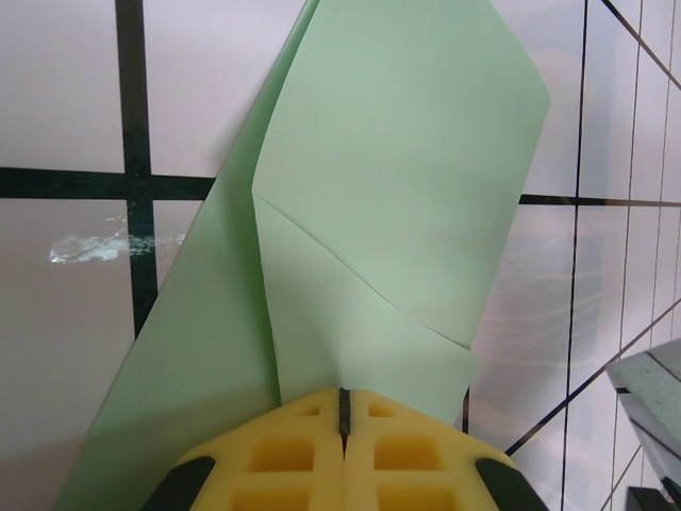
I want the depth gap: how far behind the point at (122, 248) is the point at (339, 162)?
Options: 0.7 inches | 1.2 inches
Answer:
1.2 inches
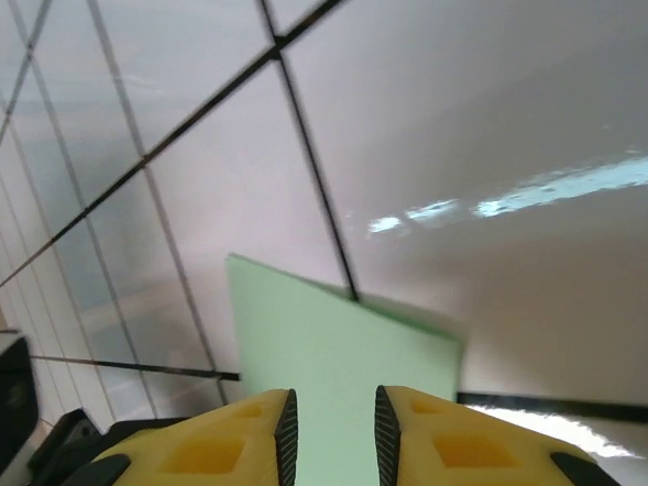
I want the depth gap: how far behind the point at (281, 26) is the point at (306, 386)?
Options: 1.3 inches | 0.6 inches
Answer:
1.3 inches
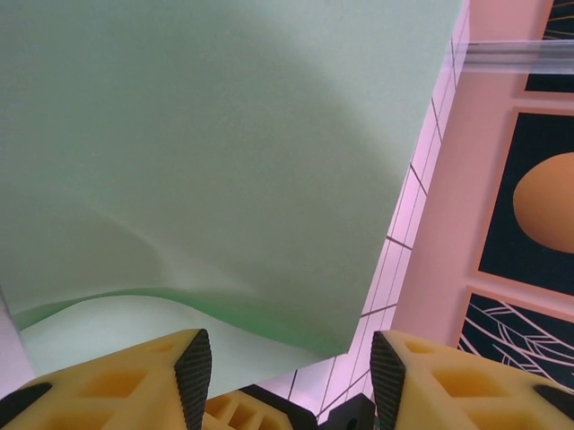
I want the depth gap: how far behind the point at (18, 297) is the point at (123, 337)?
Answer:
1.1 inches
